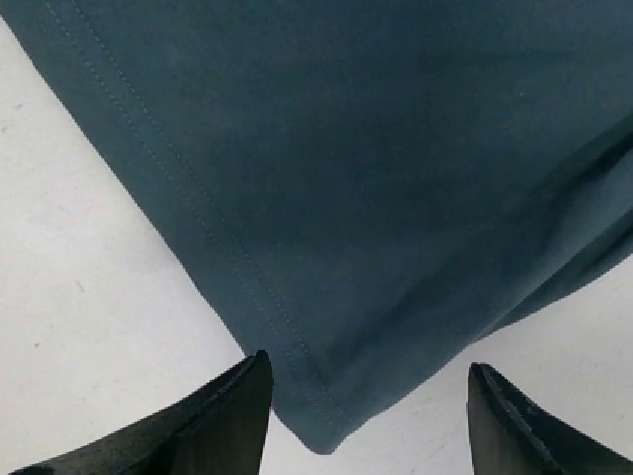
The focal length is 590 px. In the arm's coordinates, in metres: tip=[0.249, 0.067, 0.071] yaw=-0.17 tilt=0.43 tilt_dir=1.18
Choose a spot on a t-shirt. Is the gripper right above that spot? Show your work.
T-shirt: pixel (388, 143)
Where the gripper would land: (359, 273)
Error right in the picture ~ 0.010 m
Error up in the picture ~ 0.044 m
Picture right, in the arm's axes = (cos(yaw), sin(yaw)) = (cos(-0.17), sin(-0.17)) = (0.986, -0.169)
Picture up, in the arm's axes = (-sin(yaw), cos(yaw)) = (0.169, 0.986)
Move = error right * picture right + error up * picture up = 0.010 * (0.986, -0.169) + 0.044 * (0.169, 0.986) = (0.017, 0.042) m
New position = tip + move = (0.249, 0.067) + (0.017, 0.042) = (0.266, 0.109) m
Distance to move = sqrt(0.017**2 + 0.042**2) = 0.045 m
Lined up (within 0.02 m)? 0.045 >= 0.02, so no
